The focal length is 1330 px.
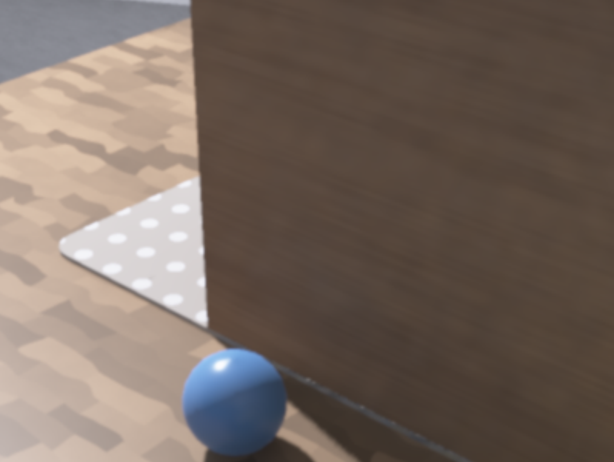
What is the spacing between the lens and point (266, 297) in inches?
21.56

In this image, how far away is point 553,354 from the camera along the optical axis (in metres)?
0.45

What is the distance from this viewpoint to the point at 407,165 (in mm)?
468

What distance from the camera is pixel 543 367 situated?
18.06 inches

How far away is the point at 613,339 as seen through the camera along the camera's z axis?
43.4 cm

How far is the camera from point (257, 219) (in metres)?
0.53

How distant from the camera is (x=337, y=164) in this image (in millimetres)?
491

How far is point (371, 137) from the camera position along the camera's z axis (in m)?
0.47
